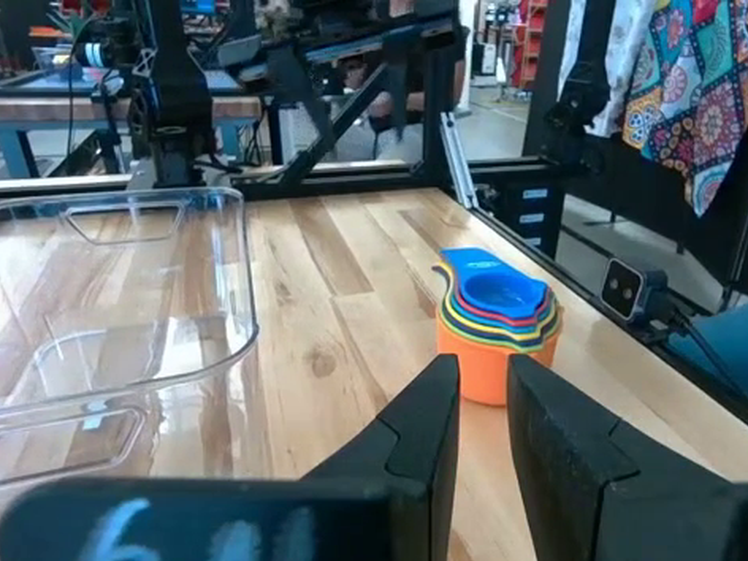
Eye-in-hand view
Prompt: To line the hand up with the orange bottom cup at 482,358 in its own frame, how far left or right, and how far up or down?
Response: 1.4 centimetres right / 9.5 centimetres down.

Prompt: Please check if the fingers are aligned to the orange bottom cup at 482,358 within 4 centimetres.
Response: Nope.

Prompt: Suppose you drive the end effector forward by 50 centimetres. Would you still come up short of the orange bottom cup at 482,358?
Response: Nope.

